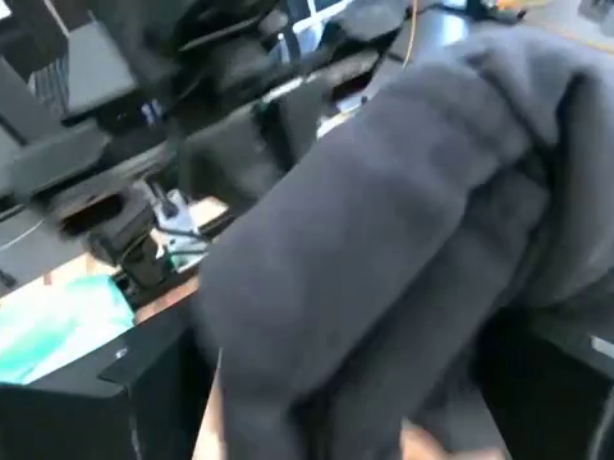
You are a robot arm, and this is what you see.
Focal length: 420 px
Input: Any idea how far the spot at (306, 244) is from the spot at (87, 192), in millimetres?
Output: 128 millimetres.
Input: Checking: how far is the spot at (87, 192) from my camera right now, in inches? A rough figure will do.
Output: 6 inches.
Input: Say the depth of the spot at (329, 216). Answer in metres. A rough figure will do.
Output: 0.07 metres.
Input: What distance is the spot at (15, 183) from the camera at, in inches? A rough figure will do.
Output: 6 inches.
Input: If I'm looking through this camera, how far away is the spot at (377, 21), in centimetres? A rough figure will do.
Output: 20 centimetres.
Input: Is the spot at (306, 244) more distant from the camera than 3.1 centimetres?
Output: Yes.
